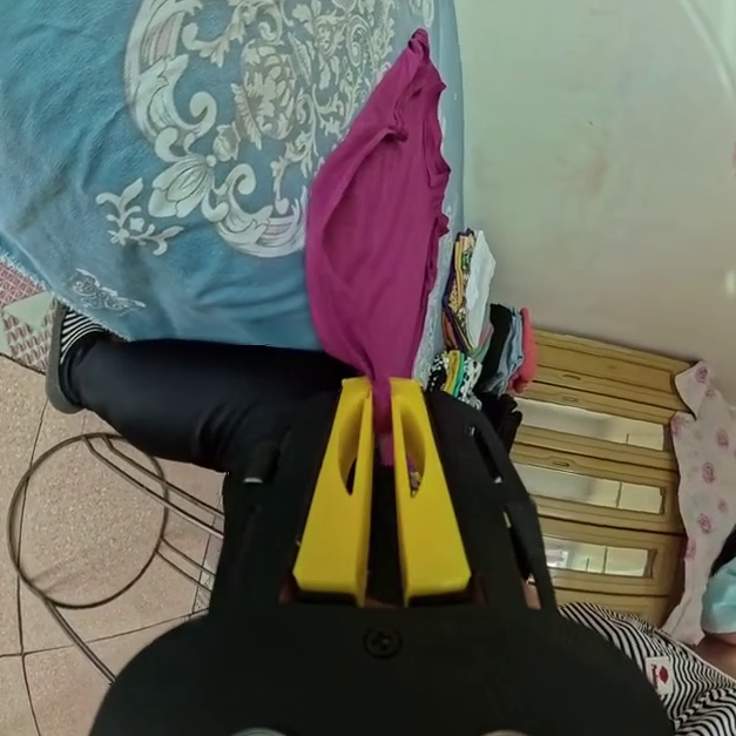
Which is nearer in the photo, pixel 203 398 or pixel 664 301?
pixel 203 398

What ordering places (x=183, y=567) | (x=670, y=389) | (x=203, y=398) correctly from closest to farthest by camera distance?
(x=203, y=398), (x=183, y=567), (x=670, y=389)

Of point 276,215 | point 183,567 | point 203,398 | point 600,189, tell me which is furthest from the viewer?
point 600,189

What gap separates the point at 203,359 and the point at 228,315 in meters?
0.091

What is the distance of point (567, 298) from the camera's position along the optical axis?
212.3cm

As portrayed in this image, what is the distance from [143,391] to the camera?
382mm

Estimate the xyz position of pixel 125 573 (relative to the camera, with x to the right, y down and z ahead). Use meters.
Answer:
(-0.882, 0.706, 0.845)

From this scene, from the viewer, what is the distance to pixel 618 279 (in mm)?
1755

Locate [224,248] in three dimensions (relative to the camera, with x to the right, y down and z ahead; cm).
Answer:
(-12.0, -10.2, 25.6)

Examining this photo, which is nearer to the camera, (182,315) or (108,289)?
(108,289)

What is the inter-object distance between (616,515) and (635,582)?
1.901ft

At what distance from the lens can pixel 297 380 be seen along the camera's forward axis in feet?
1.272

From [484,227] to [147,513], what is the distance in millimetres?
2159

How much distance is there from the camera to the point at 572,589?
5.771 ft

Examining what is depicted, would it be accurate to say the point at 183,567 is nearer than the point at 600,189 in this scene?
Yes

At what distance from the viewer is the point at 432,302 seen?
1.206 m

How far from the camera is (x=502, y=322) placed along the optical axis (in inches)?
80.47

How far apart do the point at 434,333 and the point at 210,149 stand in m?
1.262

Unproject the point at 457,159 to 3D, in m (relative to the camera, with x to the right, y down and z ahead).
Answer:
(0.363, -0.884, 1.216)

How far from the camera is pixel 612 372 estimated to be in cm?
224.1

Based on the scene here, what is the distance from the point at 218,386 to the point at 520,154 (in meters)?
1.636

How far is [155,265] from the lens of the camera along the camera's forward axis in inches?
10.08

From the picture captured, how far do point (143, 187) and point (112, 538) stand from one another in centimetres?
115.5
